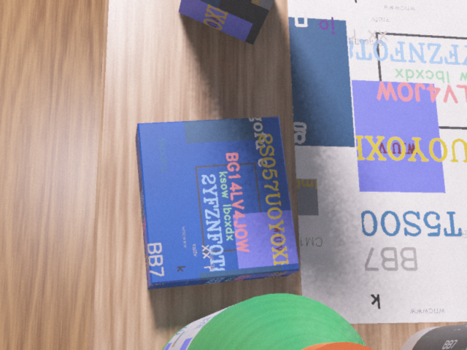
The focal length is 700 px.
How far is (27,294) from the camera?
40.57 inches

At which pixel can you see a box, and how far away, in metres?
(214, 201), 0.343 metres

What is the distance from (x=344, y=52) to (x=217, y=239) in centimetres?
14.2

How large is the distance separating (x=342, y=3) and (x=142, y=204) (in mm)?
173

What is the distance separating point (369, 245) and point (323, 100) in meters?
0.085

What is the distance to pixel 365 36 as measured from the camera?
0.411m

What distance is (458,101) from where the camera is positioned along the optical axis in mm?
411

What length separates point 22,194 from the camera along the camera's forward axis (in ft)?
3.497

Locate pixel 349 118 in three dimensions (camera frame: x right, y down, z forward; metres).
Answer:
(0.066, -0.032, 0.396)

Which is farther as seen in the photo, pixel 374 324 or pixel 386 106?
pixel 386 106

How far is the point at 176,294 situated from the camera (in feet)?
1.162

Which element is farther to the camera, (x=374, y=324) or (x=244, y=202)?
(x=374, y=324)

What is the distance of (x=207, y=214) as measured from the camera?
0.340 meters

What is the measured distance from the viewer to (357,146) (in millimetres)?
392

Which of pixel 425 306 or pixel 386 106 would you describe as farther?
pixel 386 106

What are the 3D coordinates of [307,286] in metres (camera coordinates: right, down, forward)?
(0.039, 0.058, 0.367)

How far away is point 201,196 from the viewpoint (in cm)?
34.2

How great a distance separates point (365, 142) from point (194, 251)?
0.403 feet
